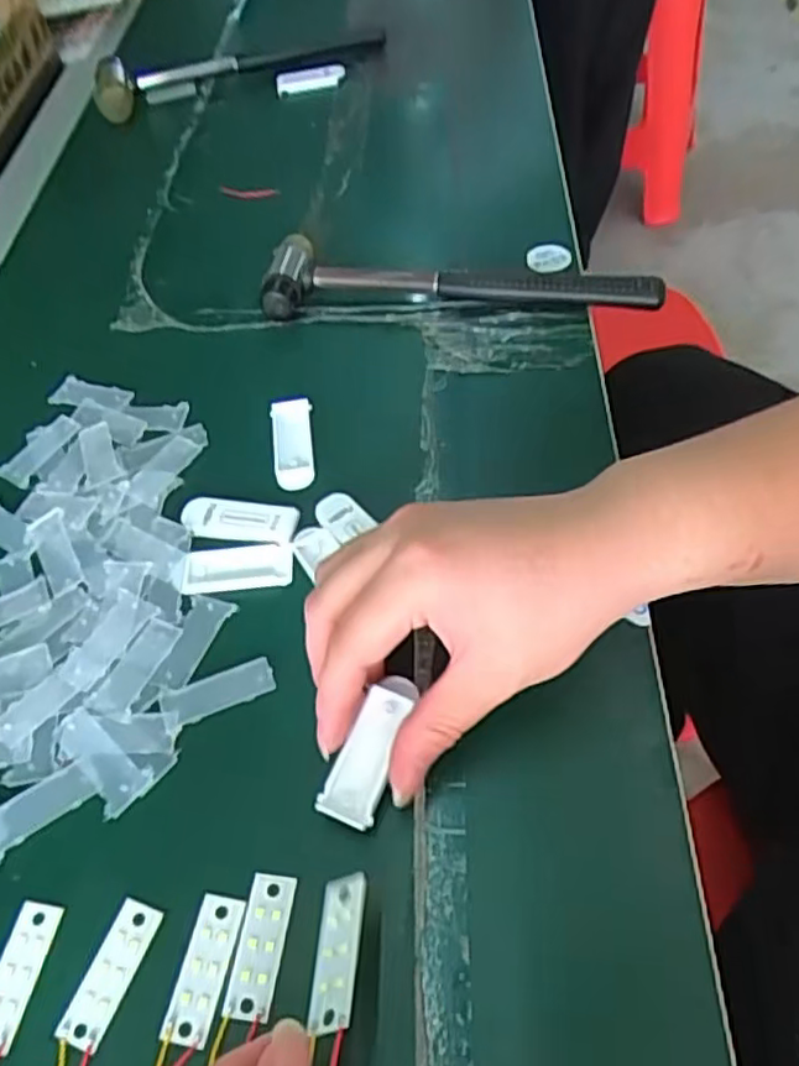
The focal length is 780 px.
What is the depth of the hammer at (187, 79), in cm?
66.5
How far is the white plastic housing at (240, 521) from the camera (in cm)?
38.5
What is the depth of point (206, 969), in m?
0.27
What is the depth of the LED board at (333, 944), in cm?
24.5
